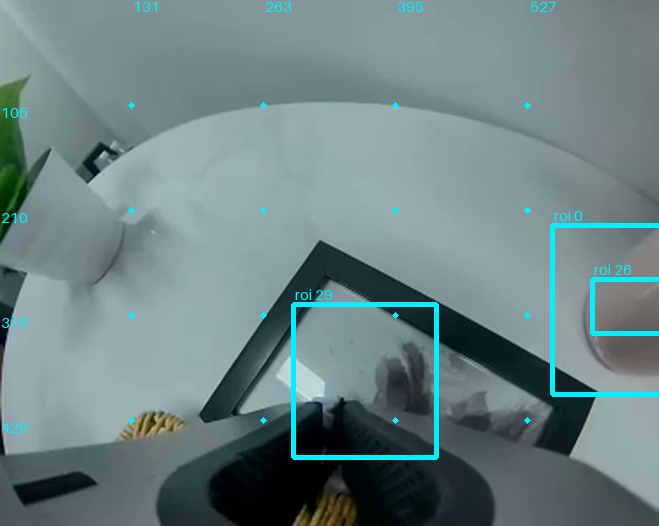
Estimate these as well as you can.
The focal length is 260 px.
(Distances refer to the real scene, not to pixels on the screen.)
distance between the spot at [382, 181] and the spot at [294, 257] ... 0.078 m
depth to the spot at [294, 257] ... 0.161 m
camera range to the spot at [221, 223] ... 0.193 m
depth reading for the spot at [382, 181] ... 0.171 m
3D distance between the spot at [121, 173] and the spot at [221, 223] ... 0.227 m
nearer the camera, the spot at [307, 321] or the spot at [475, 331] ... the spot at [475, 331]
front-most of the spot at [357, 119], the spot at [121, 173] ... the spot at [357, 119]
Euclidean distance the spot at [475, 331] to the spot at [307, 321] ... 0.083 m
